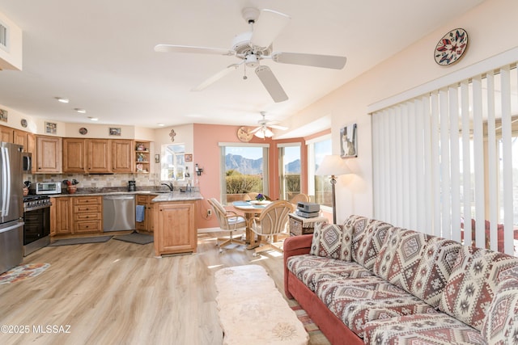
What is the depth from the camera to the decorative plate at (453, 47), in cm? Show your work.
Edges: (436, 63), (467, 32)
Real size across the view: about 35.2 cm
Apparent size = sqrt((467 - 436)^2 + (63 - 32)^2) = 44 px
Focal length: about 250 px
Distance from the camera = focal length * real size / apparent size = 250 * 35.2 / 44 = 200.0 cm
